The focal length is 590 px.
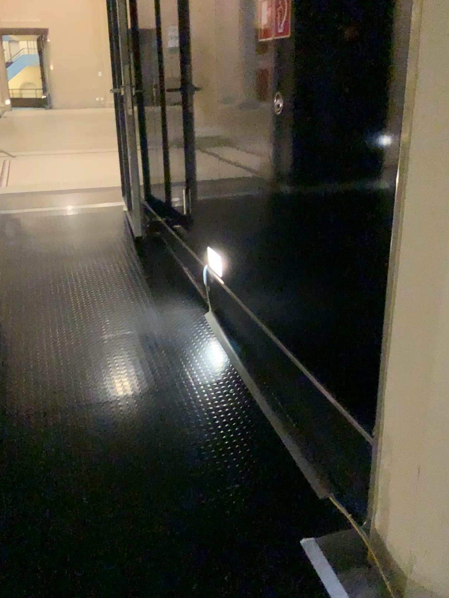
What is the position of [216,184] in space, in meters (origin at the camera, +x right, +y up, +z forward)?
(-0.06, 0.84, 4.34)

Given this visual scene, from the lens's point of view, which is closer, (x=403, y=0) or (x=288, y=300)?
(x=403, y=0)

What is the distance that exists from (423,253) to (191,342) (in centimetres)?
177

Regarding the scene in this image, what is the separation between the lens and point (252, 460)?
2.23 meters

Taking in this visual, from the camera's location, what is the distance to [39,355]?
2.97m

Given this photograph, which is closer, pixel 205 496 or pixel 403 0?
pixel 403 0

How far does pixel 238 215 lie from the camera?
273 centimetres

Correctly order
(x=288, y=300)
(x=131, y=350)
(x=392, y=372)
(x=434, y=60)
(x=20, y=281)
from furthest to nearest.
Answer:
1. (x=20, y=281)
2. (x=131, y=350)
3. (x=288, y=300)
4. (x=392, y=372)
5. (x=434, y=60)

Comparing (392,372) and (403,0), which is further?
(392,372)

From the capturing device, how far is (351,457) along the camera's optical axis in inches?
78.6

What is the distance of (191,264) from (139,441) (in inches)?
66.4

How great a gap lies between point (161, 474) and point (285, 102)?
1459 millimetres

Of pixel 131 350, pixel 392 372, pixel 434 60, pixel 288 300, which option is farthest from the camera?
pixel 131 350

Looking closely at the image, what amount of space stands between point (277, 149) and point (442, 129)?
3.39 ft

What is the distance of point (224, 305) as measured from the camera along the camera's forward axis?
10.8 ft

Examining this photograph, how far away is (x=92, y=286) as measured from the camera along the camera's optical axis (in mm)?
3808

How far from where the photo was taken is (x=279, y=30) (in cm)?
214

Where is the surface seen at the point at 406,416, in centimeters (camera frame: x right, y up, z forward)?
(52, -34, 168)

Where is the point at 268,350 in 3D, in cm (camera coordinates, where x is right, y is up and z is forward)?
(20, -23, 268)

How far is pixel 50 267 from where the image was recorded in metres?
4.18

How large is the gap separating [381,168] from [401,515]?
1.03 meters

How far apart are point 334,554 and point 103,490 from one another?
0.82m

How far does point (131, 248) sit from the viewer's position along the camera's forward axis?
4559 mm
